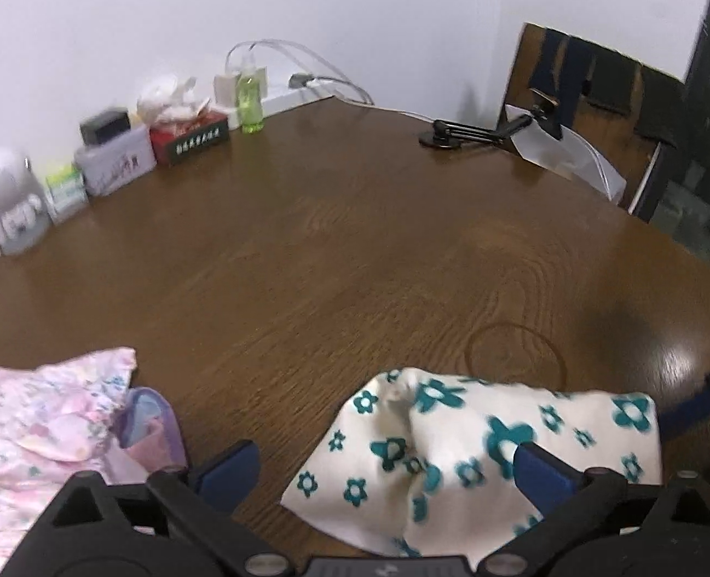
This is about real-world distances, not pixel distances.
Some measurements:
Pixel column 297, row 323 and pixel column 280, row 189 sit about 8.1 inches from each other.
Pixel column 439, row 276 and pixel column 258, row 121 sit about 16.3 inches from each other.
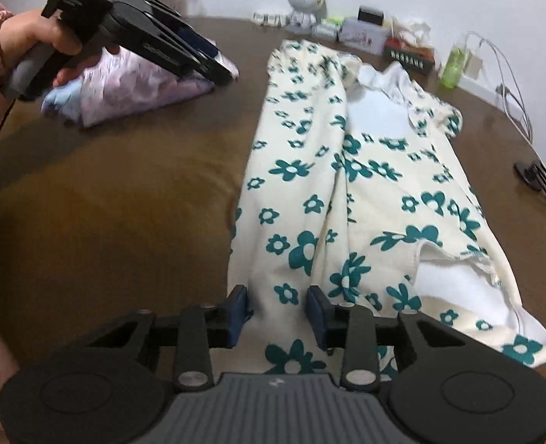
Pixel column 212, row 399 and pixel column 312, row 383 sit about 0.9 inches from each other.
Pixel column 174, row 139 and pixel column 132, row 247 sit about 5.4 inches from each other.
